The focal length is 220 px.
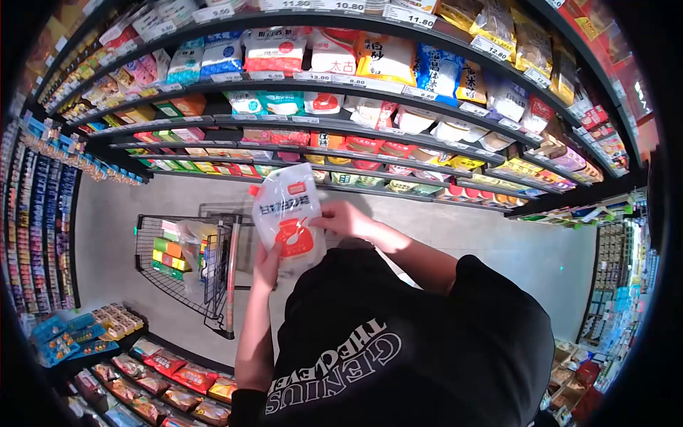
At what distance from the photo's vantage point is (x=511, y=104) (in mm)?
415

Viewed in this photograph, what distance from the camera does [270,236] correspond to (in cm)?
44.8

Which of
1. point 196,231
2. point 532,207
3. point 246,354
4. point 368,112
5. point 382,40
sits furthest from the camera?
point 532,207

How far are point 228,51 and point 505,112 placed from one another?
797 millimetres

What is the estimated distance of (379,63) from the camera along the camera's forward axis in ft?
1.407

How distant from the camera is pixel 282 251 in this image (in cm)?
44.5

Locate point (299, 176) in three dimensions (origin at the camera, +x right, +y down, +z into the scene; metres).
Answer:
(-0.065, -0.052, 0.459)

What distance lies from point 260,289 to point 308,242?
0.147m

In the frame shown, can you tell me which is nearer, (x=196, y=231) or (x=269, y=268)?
(x=269, y=268)

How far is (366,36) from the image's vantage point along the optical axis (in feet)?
1.371

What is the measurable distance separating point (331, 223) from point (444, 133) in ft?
1.759

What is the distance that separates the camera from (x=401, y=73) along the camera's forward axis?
0.442 m

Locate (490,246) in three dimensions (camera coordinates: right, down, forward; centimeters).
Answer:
(119.4, 33.7, 128.4)

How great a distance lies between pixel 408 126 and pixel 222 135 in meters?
0.859

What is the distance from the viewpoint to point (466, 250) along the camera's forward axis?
4.370 feet

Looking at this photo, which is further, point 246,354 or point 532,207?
point 532,207

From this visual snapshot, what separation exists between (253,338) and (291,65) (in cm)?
62.1

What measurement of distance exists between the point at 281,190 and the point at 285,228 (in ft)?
0.271

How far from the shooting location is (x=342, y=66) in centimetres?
45.1

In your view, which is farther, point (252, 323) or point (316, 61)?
point (316, 61)

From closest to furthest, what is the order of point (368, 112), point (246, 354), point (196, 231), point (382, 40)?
point (246, 354) → point (382, 40) → point (368, 112) → point (196, 231)

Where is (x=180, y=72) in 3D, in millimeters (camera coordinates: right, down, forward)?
(-449, -386, 454)

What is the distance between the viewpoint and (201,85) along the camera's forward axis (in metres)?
0.483
